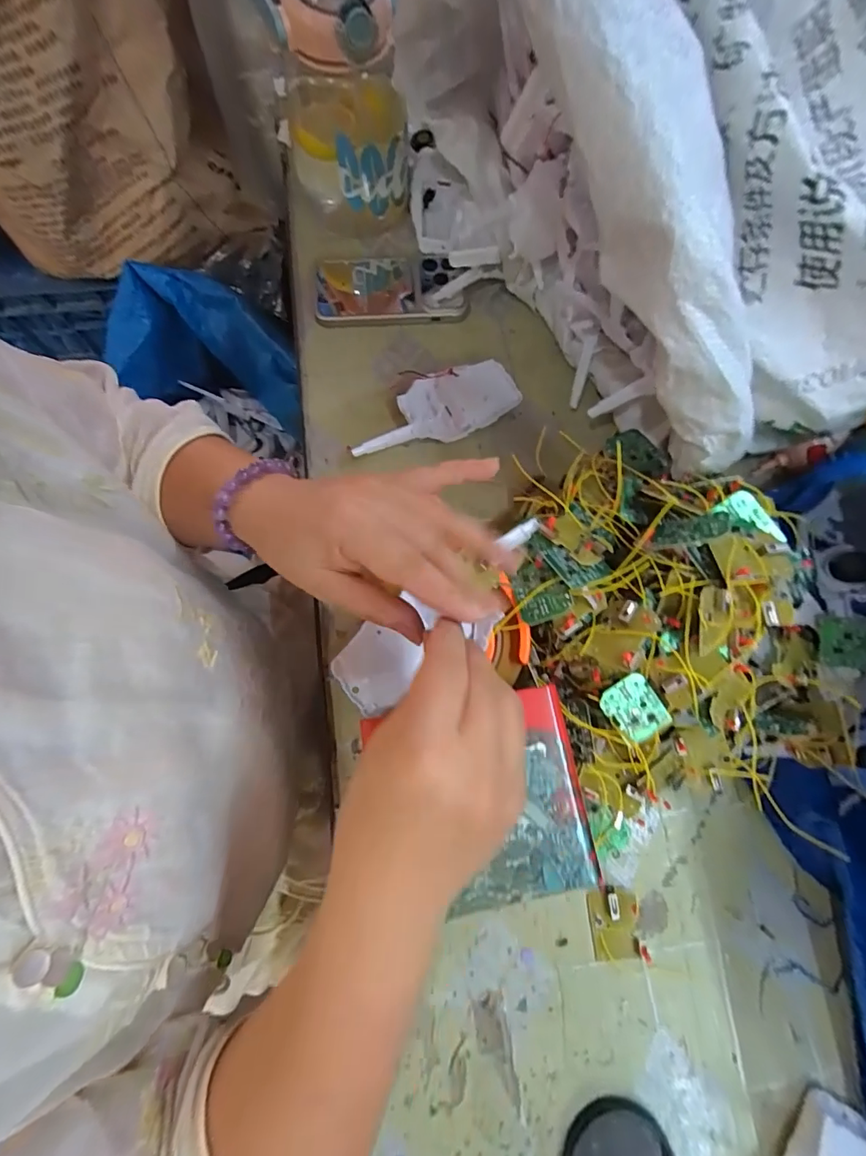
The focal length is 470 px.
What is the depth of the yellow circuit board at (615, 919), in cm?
31.9
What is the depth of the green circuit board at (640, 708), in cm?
30.7
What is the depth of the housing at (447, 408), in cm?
42.3
